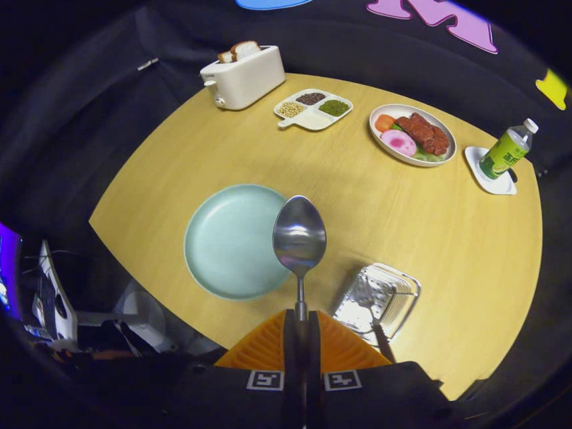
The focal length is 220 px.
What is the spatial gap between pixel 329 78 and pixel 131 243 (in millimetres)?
760

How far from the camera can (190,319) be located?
31.4 centimetres

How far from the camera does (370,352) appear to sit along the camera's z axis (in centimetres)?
7.6

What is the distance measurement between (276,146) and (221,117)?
23.4 centimetres

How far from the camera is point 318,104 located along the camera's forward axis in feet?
1.516

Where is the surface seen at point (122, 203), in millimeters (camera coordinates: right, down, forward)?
(-441, -43, 464)

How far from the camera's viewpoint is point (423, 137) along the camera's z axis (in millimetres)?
347

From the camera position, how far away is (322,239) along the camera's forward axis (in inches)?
6.55

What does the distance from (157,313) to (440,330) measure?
1.367 meters

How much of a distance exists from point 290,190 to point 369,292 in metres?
0.232

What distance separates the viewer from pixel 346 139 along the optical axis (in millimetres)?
414

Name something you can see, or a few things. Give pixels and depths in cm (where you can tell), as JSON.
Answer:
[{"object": "white toaster", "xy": [246, 79], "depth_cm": 43.3}, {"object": "plate", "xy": [226, 241], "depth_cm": 35.5}, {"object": "divided dish", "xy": [313, 109], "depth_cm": 45.5}, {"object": "wire cutlery holder", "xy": [382, 293]}, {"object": "steel spoon", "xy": [299, 236], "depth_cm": 16.5}, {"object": "wooden table", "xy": [405, 226], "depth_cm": 31.1}]

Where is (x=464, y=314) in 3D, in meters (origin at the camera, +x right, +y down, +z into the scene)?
(0.279, 0.178, 0.221)

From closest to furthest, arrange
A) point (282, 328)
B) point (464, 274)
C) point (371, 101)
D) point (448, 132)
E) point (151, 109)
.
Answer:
point (282, 328)
point (464, 274)
point (448, 132)
point (371, 101)
point (151, 109)

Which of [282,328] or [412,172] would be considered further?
[412,172]

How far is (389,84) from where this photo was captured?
19.06 inches

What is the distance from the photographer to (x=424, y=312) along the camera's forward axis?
0.799 ft

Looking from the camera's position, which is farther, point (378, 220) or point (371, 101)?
point (371, 101)
